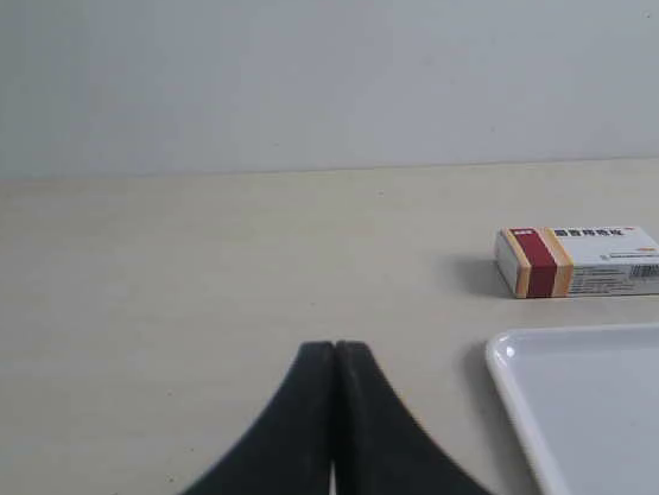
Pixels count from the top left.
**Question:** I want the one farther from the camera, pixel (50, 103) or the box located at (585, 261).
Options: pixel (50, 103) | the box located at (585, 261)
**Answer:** pixel (50, 103)

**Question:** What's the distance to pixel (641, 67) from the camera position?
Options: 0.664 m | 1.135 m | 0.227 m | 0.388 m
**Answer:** 0.664 m

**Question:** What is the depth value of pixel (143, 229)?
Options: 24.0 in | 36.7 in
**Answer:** 24.0 in

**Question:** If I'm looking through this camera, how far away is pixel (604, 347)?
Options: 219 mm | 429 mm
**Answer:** 429 mm

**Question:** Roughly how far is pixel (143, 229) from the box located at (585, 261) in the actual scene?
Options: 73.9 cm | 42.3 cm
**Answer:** 42.3 cm

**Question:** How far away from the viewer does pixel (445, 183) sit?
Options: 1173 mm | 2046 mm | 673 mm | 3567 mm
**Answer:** 673 mm

